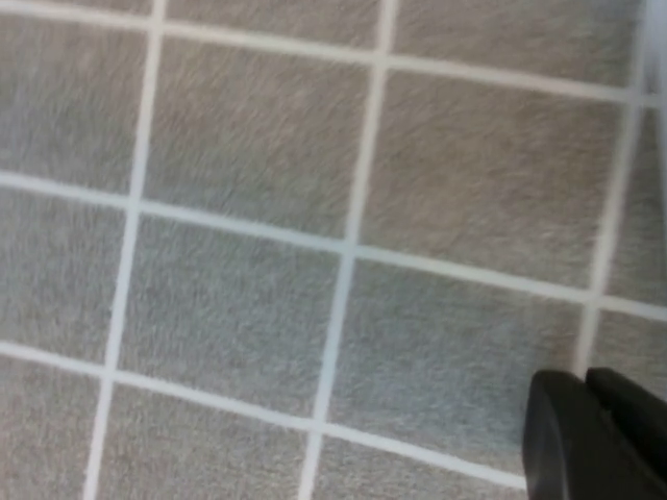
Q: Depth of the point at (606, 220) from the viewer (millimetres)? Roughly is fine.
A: 123 mm
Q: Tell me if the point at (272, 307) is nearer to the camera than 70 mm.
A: no
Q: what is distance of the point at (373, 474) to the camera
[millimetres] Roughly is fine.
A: 134 mm
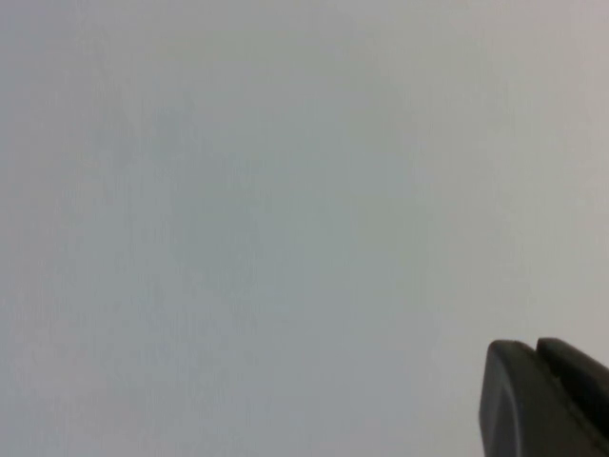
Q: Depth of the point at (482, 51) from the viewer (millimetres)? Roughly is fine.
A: 454 mm
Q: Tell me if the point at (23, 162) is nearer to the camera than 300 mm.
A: no
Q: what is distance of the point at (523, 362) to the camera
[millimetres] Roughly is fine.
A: 98 mm
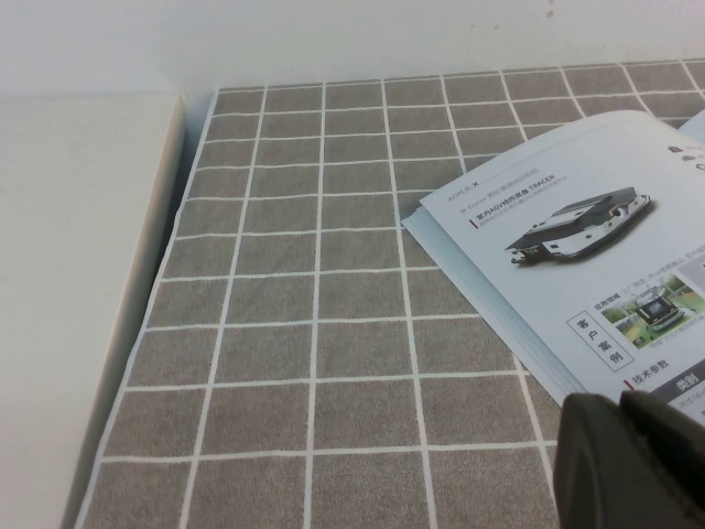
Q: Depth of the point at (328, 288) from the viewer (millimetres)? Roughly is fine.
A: 365 mm
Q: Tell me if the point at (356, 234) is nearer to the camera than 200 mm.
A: no
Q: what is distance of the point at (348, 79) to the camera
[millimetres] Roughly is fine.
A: 591 mm
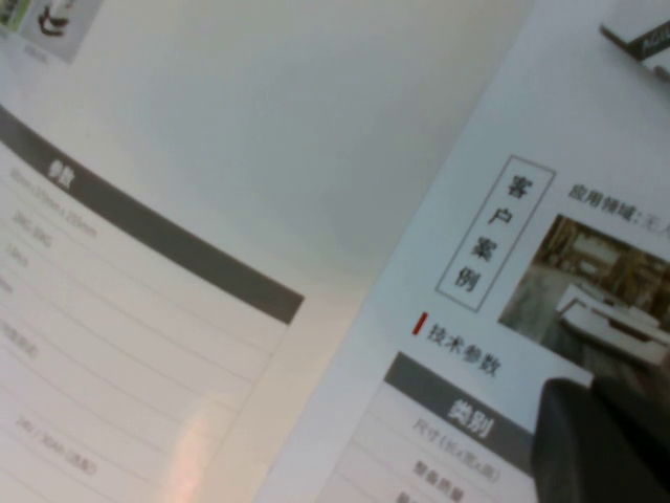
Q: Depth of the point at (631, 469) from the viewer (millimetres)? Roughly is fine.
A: 87 mm
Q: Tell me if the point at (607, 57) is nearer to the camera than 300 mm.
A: yes
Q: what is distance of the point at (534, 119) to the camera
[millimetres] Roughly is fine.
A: 151 mm
